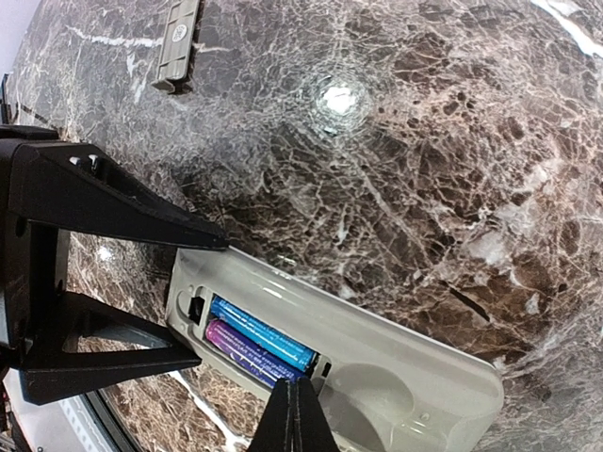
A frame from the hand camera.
The distance between the lens and the purple battery at (247, 355) is 10.6 cm.
The spot at pixel (401, 215) has a depth from the camera of 10.2 cm.
The camera's distance to the spot at pixel (378, 169) comes out to 10.6 cm.
A straight line from the spot at pixel (252, 43) to the purple battery at (247, 355) would be 12.9 cm long.
Of the spot at pixel (252, 43) and the spot at pixel (508, 331), the one with the larger depth is the spot at pixel (252, 43).
distance from the spot at pixel (508, 331) to the spot at pixel (362, 42) is roughly 11.4 cm
